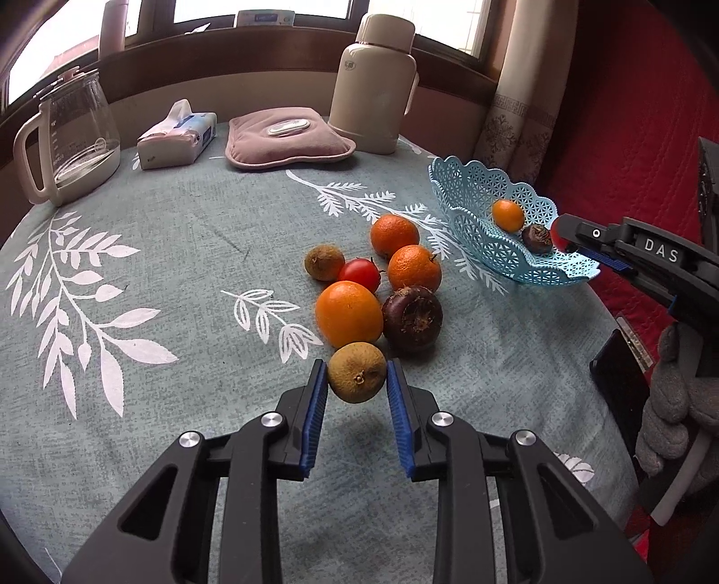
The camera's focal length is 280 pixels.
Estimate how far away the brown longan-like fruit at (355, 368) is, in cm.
12.3
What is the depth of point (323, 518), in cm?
9.7
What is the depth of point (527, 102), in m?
0.611
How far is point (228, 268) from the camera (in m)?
0.192
